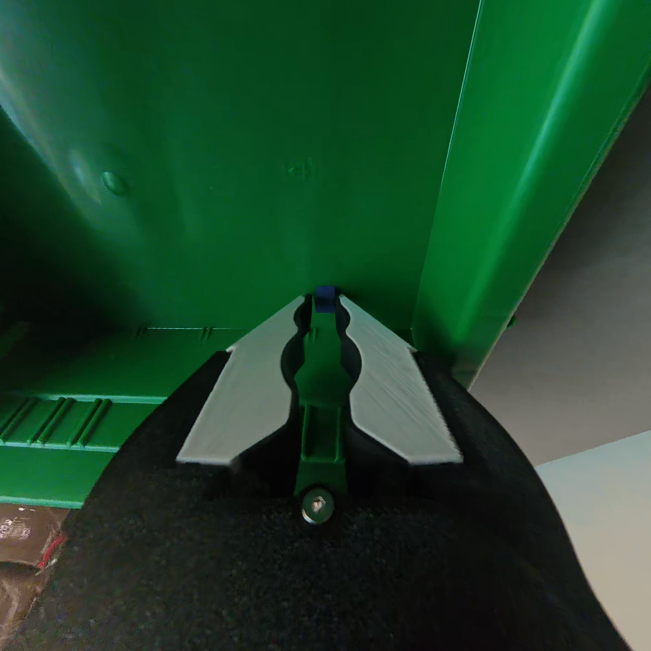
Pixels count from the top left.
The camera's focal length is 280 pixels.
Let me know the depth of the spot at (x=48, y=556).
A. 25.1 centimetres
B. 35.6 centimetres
A
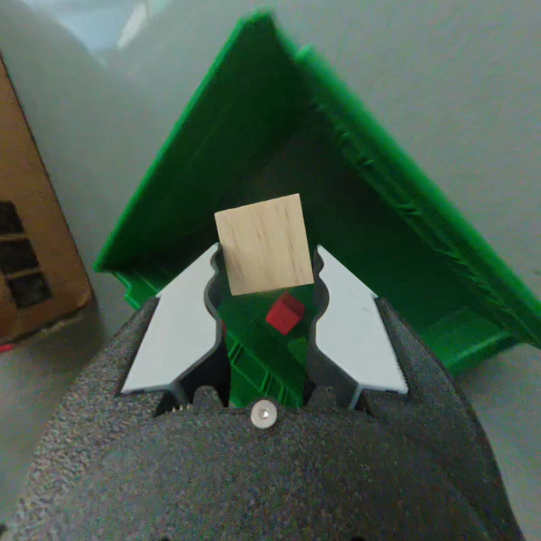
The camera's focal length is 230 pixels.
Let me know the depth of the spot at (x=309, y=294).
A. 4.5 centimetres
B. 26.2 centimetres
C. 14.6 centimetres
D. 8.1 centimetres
B
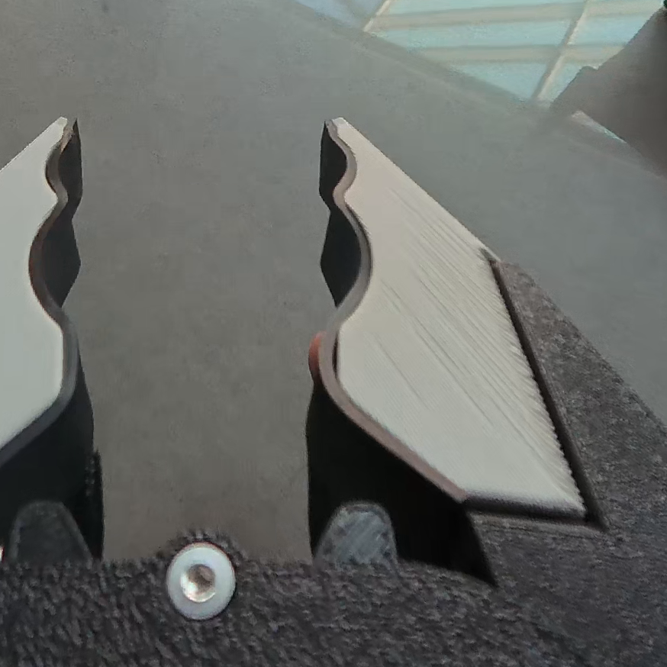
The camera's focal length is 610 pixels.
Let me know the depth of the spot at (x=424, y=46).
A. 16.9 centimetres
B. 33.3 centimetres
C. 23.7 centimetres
C
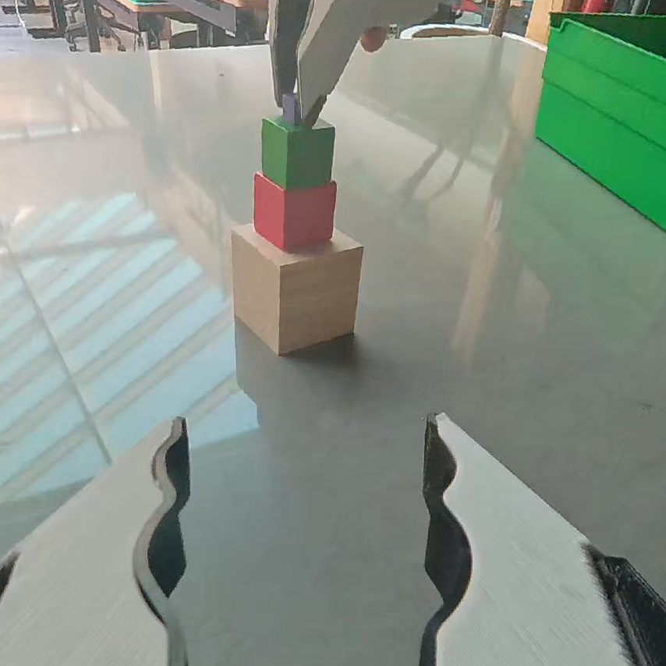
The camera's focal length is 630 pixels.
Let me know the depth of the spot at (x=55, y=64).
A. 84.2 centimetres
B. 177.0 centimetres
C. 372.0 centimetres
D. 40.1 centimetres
A
